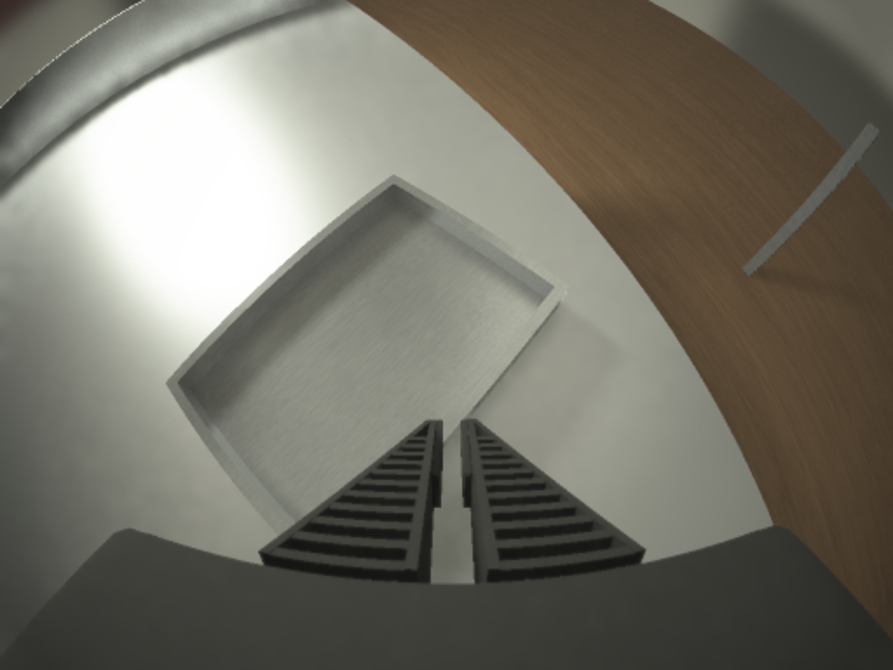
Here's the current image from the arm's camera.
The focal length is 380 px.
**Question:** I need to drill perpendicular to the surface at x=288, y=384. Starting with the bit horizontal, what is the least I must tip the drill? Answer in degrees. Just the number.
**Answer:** 90

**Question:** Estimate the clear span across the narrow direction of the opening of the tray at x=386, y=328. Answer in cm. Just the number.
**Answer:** 13.1

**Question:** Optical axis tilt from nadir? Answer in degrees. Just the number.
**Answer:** 24

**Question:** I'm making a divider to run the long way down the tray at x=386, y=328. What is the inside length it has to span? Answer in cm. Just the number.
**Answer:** 19.3

